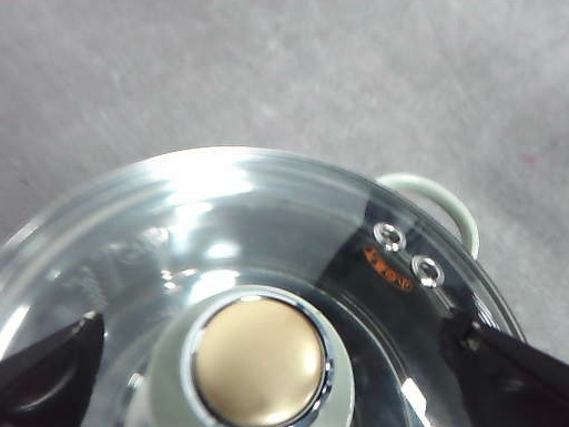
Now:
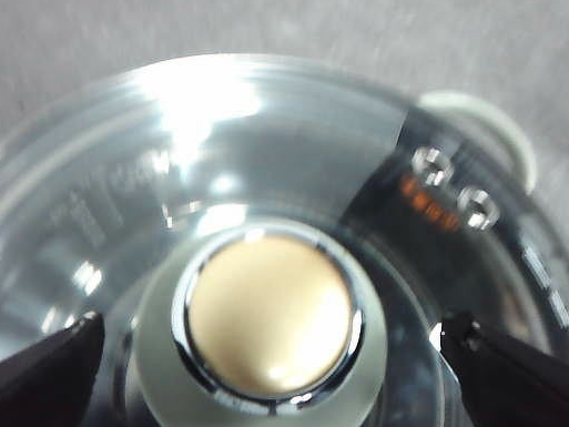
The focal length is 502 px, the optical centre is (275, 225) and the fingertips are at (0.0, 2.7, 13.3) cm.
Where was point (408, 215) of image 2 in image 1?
[372, 278]
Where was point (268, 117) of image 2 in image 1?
[253, 196]
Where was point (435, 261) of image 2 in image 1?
[396, 315]
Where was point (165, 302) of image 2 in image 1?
[174, 353]
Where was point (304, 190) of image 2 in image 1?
[285, 257]
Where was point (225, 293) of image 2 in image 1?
[224, 346]
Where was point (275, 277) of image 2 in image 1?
[263, 333]
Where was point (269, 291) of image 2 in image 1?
[258, 344]
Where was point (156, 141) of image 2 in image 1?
[157, 218]
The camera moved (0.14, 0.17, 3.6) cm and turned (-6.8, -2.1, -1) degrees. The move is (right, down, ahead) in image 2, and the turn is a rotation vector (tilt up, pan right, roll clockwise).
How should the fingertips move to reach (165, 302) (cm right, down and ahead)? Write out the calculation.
Match in image 1: (174, 353)
Lens distortion: small
With the camera's turn undone = (174, 353) rotated by (6.8, 2.1, 1) degrees = (193, 289)
Parallax in x = 193 - 165 = 28 px
Pixels from centre = 193 - 275 = -82 px
Depth = (focal length * move right - pixels from centre * move ahead) / parallax = (502 * 0.14 - (-82) * 3.6) / 28 = (70.28 - (-295.2)) / 28 = 365.48 / 28 = 13.1 cm
Right of the camera = (x - centre x) * depth / focal length = (165 - 275) * 13.1 / 502 = -2.9 cm
Down from the camera = (y - centre y) * depth / focal length = (302 - 225) * 13.1 / 502 = 2.0 cm
From the fingertips = (right, down, depth) - fingertips = (-2.9, 2.0, 13.1) - (0.0, 2.7, 13.3) = (-2.9, -0.7, -0.2) cm
If I closed now, would that point be between the fingertips? maybe
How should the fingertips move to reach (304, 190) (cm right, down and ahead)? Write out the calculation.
Match in image 1: (285, 257)
Lens distortion: small
With the camera's turn undone = (285, 257) rotated by (6.8, 2.1, 1) degrees = (303, 198)
Parallax in y = 198 - 190 = 8 px, too small to triangulate
Depth: about 24.2 cm
Right of the camera = (x - centre x) * depth / focal length = (304 - 275) * 24.2 / 502 = 1.4 cm
Down from the camera = (y - centre y) * depth / focal length = (190 - 225) * 24.2 / 502 = -1.7 cm
From the fingertips = (right, down, depth) - fingertips = (1.4, -1.7, 24.2) - (0.0, 2.7, 13.3) = (1.4, -4.4, 10.9) cm
If I closed now, would that point be between the fingertips? no
